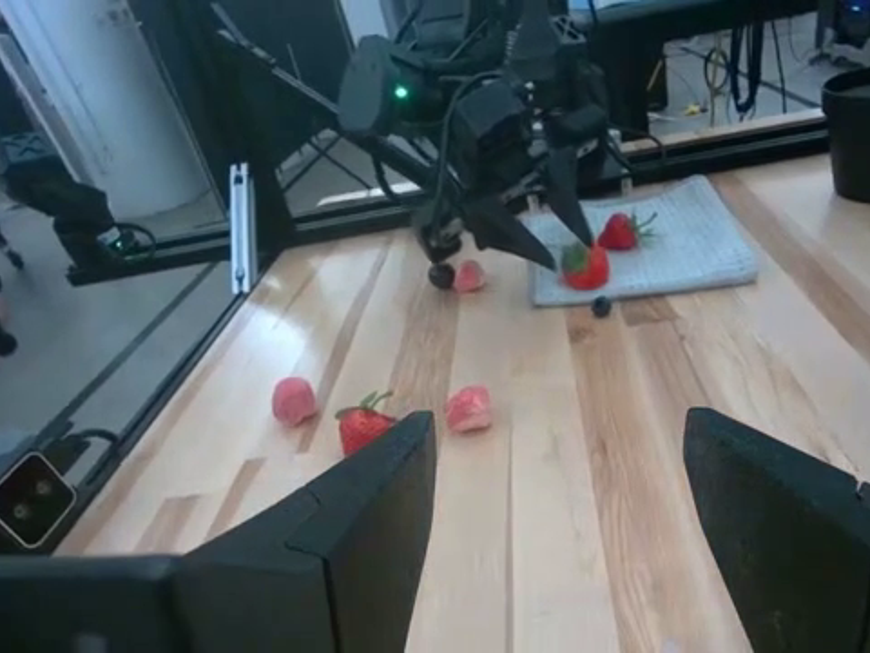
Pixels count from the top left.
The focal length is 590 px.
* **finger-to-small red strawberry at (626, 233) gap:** 430 mm.
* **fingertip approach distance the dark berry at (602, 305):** 338 mm.
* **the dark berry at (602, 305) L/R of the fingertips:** Right.
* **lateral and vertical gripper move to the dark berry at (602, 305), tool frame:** Right 64 mm, down 88 mm.
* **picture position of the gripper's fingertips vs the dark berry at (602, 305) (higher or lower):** Lower.
